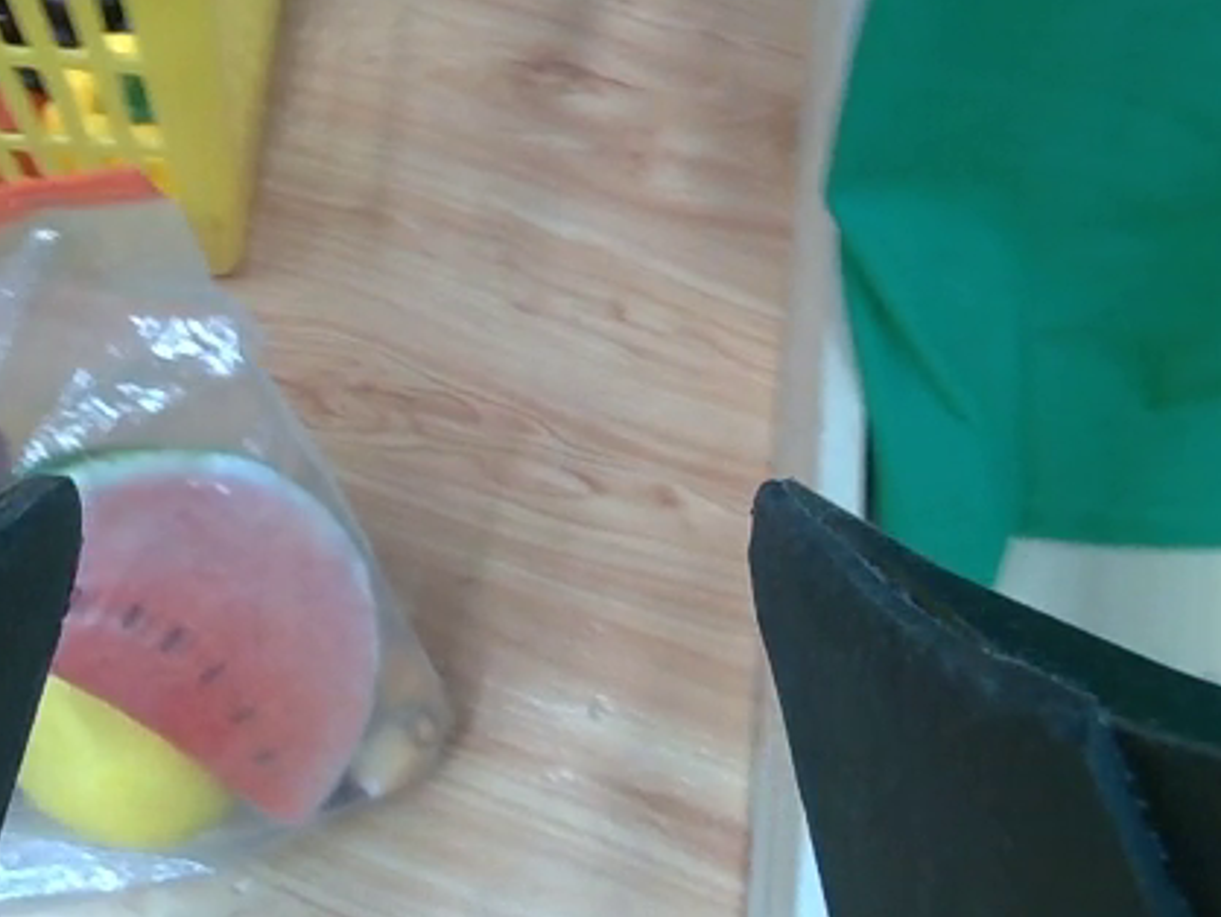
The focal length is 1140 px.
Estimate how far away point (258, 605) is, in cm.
32.1
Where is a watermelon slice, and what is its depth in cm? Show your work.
Position in the image: (223, 603)
Edges: (131, 717), (288, 481)
Apparent size = sqrt((288 - 131)^2 + (717 - 481)^2) = 283 px
Physical size: about 7.7 cm
Distance from the camera = focal length * physical size / apparent size = 1140 * 7.7 / 283 = 31.0 cm
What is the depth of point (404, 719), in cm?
37.3
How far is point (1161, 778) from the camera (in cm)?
6.4
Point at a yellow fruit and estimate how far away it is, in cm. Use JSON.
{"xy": [100, 775], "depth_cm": 32.4}
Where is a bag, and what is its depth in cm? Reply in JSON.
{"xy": [243, 687], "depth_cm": 32.6}
